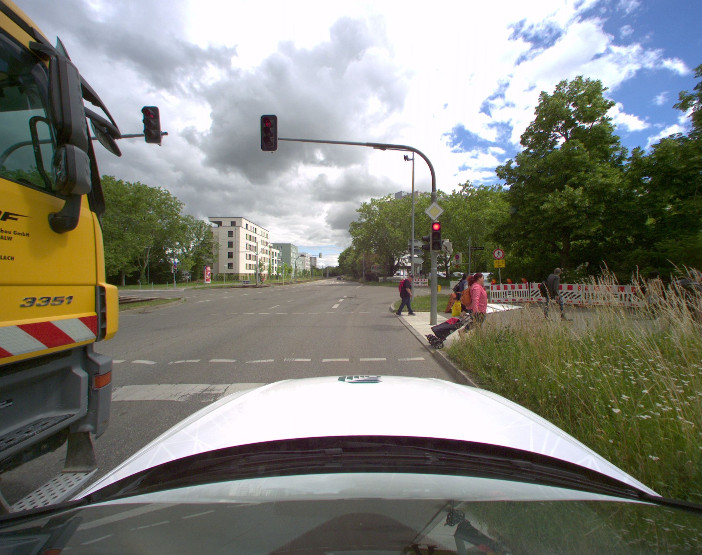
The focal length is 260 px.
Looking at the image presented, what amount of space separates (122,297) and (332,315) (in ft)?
28.3

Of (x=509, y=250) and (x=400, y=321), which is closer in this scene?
(x=400, y=321)

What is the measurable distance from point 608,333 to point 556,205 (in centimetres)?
1153

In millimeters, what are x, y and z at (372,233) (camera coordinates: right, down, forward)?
(2741, -6881, 43157)

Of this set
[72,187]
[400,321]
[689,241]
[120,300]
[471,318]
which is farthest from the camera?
[689,241]

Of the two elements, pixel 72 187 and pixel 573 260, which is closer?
pixel 72 187

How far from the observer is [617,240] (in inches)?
615

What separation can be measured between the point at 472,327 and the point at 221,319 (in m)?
8.80

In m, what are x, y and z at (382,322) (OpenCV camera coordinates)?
(0.90, 1.53, 8.83)

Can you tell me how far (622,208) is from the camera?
1208 centimetres

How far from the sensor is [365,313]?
424 inches

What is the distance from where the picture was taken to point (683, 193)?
37.0 feet

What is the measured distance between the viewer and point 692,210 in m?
10.1

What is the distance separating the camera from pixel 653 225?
11.8 metres

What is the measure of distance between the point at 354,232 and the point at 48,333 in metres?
40.3

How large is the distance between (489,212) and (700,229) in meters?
10.1

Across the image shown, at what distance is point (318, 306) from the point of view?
1304 cm

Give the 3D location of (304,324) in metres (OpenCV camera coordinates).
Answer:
(-1.66, 1.54, 8.51)

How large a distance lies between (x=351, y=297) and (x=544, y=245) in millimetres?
12556

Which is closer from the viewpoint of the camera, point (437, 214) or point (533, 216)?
point (437, 214)

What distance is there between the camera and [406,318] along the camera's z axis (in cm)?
934

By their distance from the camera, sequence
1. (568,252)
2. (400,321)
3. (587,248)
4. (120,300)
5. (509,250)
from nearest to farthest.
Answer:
(120,300) < (400,321) < (587,248) < (568,252) < (509,250)

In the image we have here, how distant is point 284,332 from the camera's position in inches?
287
